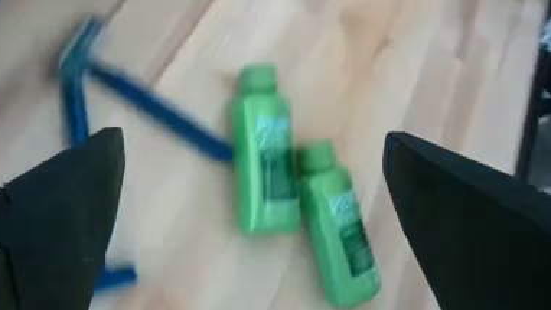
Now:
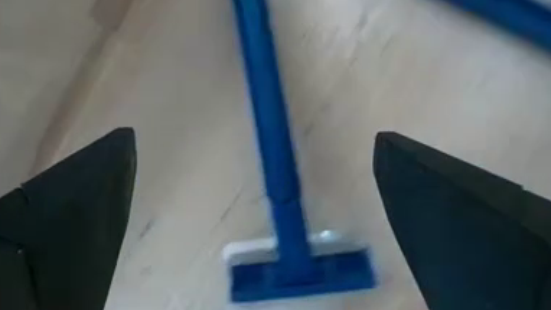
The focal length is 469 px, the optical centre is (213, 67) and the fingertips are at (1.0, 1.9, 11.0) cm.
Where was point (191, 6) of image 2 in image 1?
[37, 123]
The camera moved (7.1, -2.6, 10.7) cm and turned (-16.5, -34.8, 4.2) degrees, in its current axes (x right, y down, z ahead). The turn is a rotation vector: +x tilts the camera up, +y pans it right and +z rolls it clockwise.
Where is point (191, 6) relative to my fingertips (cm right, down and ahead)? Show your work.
Same point in image 1: (37, 123)
Lens distortion: small
With the camera's turn undone = (37, 123) rotated by (16.5, 34.8, -4.2) degrees = (333, -15)
Shift in x = 333 - 191 = 142 px
Pixels from centre = 333 - 213 = 120 px
Depth = (focal length · move right - pixels from centre · move ahead) / shift = (469 · 7.1 - 120 · 10.7) / 142 = (3329.9 - 1284) / 142 = 2045.9 / 142 = 14.4 cm
Right of the camera = (x - centre x) · depth / focal length = (191 - 213) · 14.4 / 469 = -0.7 cm
Down from the camera = (y - centre y) · depth / focal length = (6 - 67) · 14.4 / 469 = -1.9 cm
From the fingertips = (right, down, depth) - fingertips = (-0.7, -1.9, 14.4) - (1.0, 1.9, 11.0) = (-1.7, -3.8, 3.4) cm
Is that point where the fingertips would close? no
